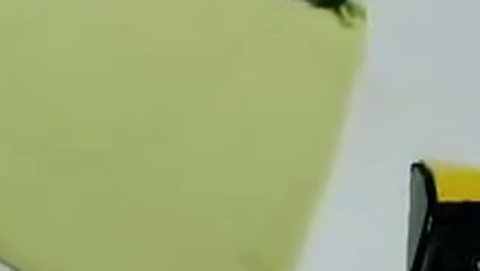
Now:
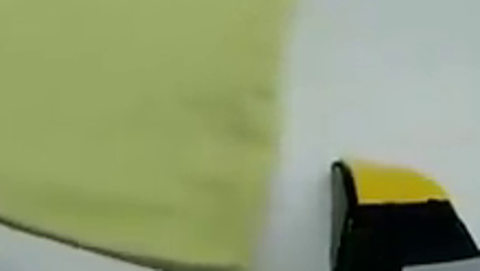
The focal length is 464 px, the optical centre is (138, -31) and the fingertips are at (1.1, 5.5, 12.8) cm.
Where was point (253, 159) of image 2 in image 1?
out of view
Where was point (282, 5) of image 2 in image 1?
[313, 200]
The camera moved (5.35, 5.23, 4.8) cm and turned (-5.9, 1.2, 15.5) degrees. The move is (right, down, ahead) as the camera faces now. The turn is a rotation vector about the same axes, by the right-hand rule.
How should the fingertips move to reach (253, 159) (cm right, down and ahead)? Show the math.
In image 1: out of view, so can't triangulate
Depth by eye ≈ 12.1 cm
Right of the camera ≈ 3.3 cm
Down from the camera ≈ 5.4 cm
Offset = (right, down, depth) − fingertips = (3.3, 5.4, 12.1) − (1.1, 5.5, 12.8) = (2.2, -0.1, -0.7) cm
Between the fingers? maybe
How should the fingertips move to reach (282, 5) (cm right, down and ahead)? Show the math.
In image 1: (313, 200)
Lens distortion: too large to triangulate
Depth by eye ≈ 15.8 cm
Right of the camera ≈ 5.1 cm
Down from the camera ≈ 1.3 cm
Offset = (right, down, depth) − fingertips = (5.1, 1.3, 15.8) − (1.1, 5.5, 12.8) = (4.0, -4.2, 3.0) cm
Between the fingers? no
